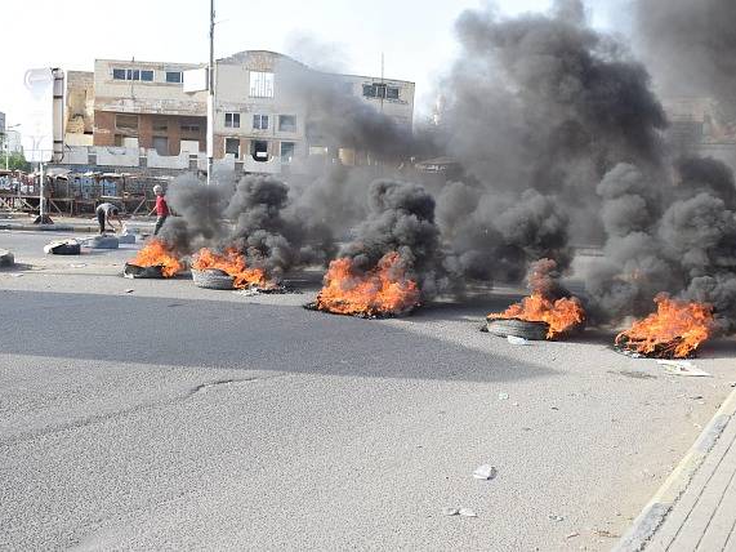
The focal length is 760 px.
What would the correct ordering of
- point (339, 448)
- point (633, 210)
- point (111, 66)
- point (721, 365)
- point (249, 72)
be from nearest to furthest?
point (339, 448) → point (721, 365) → point (633, 210) → point (249, 72) → point (111, 66)

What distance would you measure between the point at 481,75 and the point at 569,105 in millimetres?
2249

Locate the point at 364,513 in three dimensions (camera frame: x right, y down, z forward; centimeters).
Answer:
(-2, 130, 417)

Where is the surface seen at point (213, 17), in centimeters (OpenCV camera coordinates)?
(-473, -790, 2325)

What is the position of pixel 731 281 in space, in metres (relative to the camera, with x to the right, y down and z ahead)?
(4.56, 0.07, 9.58)

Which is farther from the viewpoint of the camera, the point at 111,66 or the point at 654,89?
the point at 111,66

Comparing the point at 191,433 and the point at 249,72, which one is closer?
the point at 191,433

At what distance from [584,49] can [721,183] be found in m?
3.21

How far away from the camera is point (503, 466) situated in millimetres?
5076

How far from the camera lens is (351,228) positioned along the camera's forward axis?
539 inches

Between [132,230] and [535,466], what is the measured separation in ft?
72.2

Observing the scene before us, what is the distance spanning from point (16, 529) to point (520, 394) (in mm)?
4578

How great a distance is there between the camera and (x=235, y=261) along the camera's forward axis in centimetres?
1338

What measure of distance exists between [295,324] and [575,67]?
6.29 meters

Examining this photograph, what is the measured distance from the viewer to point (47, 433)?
5.10 meters

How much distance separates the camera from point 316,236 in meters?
14.4

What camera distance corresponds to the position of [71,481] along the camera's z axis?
4.35 meters

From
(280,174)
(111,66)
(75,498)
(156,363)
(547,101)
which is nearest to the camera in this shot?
(75,498)

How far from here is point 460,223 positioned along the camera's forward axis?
12.9 metres

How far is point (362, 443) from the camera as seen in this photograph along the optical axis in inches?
212

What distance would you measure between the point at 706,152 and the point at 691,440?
7.73 metres

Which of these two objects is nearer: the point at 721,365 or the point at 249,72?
the point at 721,365

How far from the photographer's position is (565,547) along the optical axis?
3.89 m
